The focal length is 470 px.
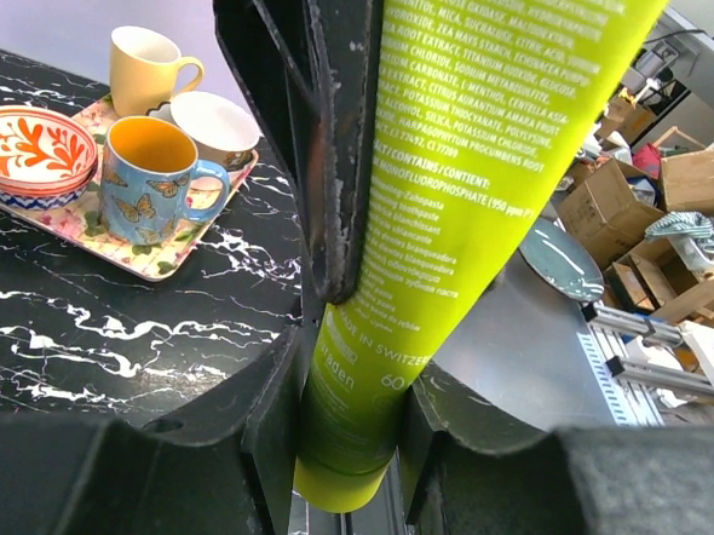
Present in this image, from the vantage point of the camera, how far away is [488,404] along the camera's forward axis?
3.45 inches

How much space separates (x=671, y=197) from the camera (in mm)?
3019

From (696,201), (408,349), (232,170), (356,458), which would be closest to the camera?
(408,349)

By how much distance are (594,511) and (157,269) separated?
0.539m

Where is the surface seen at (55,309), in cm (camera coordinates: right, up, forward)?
(-28.8, -4.0, 44.2)

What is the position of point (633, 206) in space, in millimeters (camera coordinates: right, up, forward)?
(1680, 371, 2872)

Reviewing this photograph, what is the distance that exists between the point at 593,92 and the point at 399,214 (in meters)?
0.036

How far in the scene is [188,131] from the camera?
58.4 centimetres

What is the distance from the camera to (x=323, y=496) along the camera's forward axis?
0.132 metres

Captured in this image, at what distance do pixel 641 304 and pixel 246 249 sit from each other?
9.650ft

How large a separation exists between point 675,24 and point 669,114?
12.321ft

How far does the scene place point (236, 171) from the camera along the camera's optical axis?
0.642 meters

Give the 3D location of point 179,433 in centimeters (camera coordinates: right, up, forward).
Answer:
(-2.6, -2.4, 6.7)

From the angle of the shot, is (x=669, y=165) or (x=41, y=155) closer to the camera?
(x=41, y=155)

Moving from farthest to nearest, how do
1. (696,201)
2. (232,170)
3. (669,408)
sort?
1. (696,201)
2. (669,408)
3. (232,170)

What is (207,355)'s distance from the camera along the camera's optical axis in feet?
1.588

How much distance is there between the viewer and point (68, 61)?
0.678m

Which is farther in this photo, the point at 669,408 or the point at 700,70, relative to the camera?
the point at 700,70

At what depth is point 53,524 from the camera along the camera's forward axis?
0.031 meters

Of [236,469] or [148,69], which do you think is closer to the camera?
[236,469]

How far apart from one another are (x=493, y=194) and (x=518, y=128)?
0.012 m

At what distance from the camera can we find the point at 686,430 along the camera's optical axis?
33 millimetres

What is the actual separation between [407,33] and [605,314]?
94.1 centimetres
